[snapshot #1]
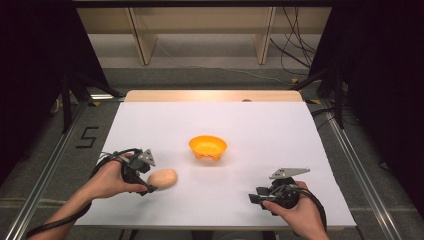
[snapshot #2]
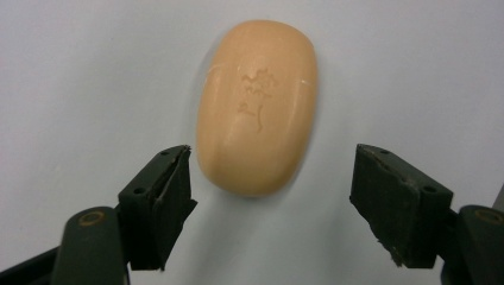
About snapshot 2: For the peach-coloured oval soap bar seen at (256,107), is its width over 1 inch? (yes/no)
Yes.
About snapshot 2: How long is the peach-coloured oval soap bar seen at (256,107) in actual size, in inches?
3.5 inches.
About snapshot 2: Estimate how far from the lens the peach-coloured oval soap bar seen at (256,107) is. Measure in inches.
4.8 inches.
